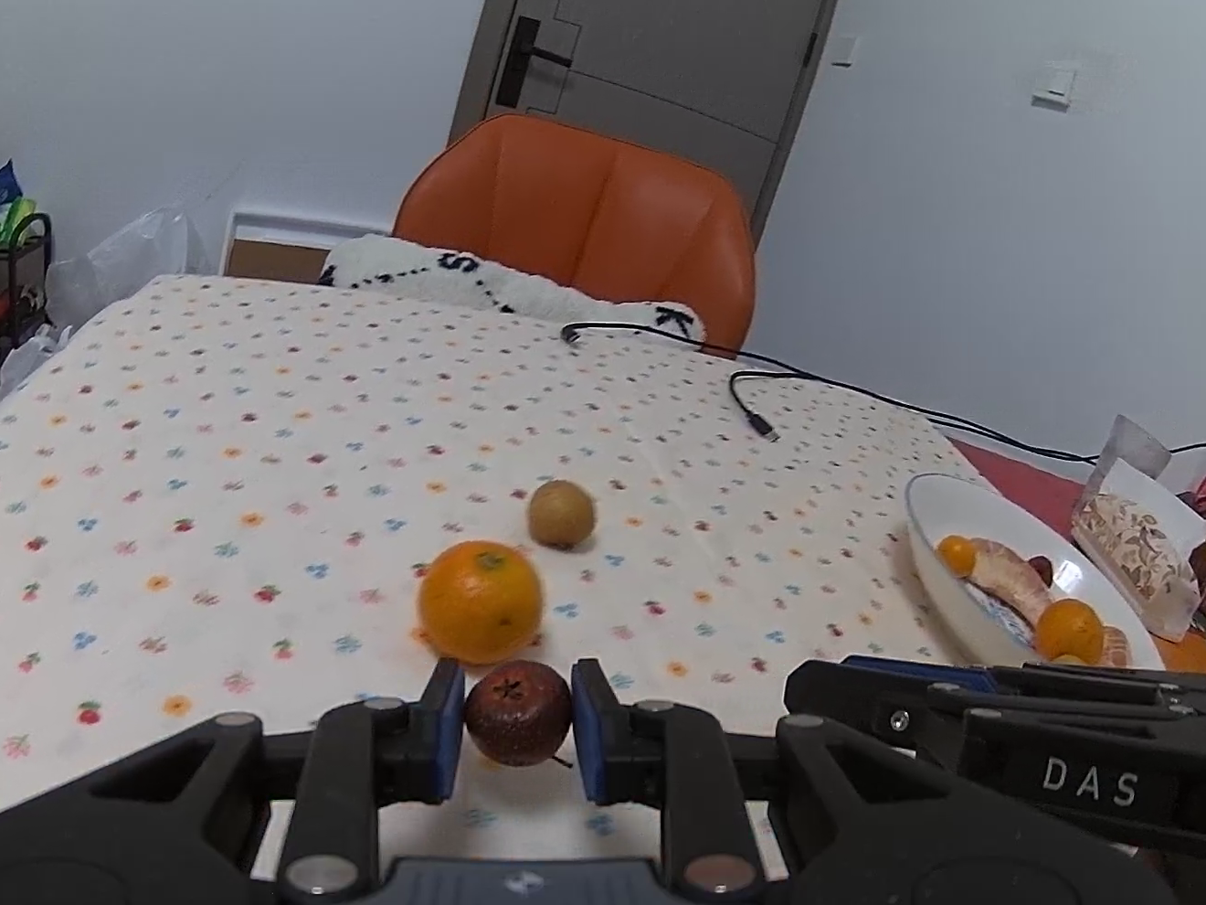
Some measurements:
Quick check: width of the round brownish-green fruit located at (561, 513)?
28mm.

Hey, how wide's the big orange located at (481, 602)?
38mm.

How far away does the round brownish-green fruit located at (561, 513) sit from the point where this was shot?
266mm.

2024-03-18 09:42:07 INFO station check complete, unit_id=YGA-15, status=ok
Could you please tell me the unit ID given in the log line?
YGA-15

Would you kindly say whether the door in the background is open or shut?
The door appears to be shut.

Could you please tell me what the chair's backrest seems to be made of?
It seems to be made of leather or a leather-like material.

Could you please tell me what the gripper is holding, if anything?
A small, round, dark red fruit.

